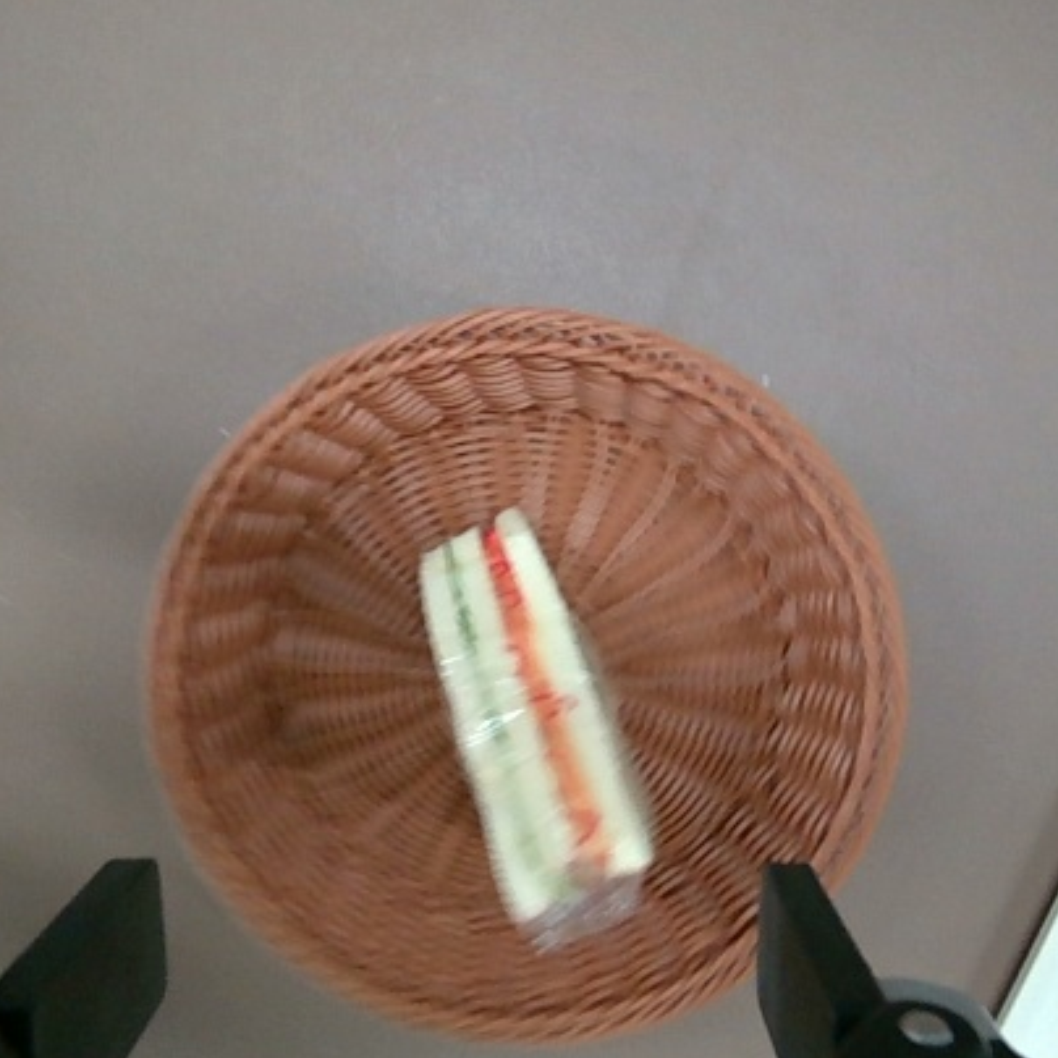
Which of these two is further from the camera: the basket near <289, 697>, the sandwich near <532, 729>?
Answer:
the basket
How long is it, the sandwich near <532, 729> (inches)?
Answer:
6.1 inches
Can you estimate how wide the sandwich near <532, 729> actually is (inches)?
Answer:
2.0 inches
